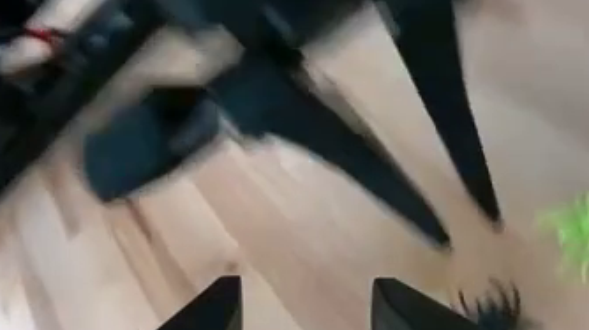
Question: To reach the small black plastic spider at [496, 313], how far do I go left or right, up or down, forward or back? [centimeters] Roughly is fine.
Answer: right by 8, down by 5, forward by 9

